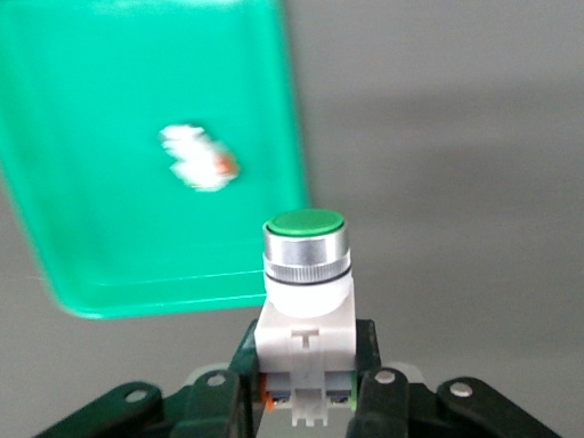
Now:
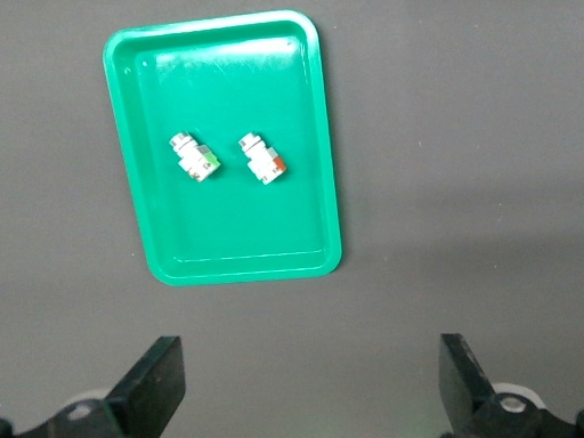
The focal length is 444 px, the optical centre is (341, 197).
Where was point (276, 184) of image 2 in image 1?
[224, 190]
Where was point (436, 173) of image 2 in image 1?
[432, 172]
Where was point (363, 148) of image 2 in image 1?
[337, 140]
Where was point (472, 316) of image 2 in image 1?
[468, 335]
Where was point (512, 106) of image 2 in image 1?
[535, 85]
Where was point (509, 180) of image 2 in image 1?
[523, 179]
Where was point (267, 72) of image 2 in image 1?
[199, 33]
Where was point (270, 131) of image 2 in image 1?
[212, 118]
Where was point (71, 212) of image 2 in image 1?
out of view
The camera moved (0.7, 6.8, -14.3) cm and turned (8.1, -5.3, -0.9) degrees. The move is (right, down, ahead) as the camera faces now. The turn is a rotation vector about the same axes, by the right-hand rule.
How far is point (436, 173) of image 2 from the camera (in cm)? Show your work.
Same point in image 1: (432, 172)
Lens distortion: small
Without the rotation = (432, 172) rotated by (-8.1, 5.3, 0.9) degrees = (476, 237)
Parallax in y = 237 - 173 = 64 px
Pixels from centre = 237 - 197 = 40 px
Depth = (focal length · move down - pixels from centre · move ahead) / parallax = (444 · 6.8 - 40 · (-14.3)) / 64 = (3019.2 - (-572)) / 64 = 3591.2 / 64 = 56.1 cm
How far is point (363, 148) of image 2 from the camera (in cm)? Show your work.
Same point in image 1: (337, 140)
Lens distortion: small
Without the rotation = (337, 140) rotated by (-8.1, 5.3, 0.9) degrees = (378, 203)
Parallax in y = 203 - 148 = 55 px
Pixels from centre = 203 - 197 = 6 px
Depth = (focal length · move down - pixels from centre · move ahead) / parallax = (444 · 6.8 - 6 · (-14.3)) / 55 = (3019.2 - (-85.8)) / 55 = 3105 / 55 = 56.5 cm
